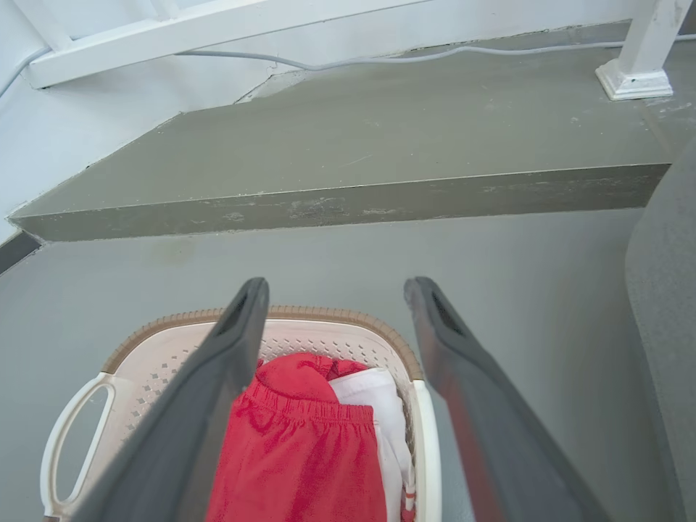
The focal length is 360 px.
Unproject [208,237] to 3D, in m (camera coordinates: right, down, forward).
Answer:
(-0.231, -0.039, 0.584)

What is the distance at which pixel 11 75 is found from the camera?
1.632 feet

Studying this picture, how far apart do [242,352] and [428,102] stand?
0.549 m

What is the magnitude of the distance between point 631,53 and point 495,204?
248 mm

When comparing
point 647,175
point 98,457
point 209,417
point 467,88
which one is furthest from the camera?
point 467,88

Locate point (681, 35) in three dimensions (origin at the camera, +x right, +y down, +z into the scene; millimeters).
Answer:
(488, -331, 515)

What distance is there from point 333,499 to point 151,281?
1.453 ft

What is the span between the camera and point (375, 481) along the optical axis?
28.1 centimetres

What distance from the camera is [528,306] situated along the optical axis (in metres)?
0.409

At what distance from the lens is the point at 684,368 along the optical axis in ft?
0.712

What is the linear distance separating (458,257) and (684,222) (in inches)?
9.76

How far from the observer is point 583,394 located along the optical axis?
13.74 inches

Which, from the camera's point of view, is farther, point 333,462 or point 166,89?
point 166,89

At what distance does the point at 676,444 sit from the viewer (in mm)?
223

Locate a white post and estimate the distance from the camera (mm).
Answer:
(641, 66), 446 mm

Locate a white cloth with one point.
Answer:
(380, 407)

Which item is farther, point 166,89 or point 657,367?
point 166,89

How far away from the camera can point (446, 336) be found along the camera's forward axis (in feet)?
0.280

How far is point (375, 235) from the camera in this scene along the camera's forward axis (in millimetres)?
512
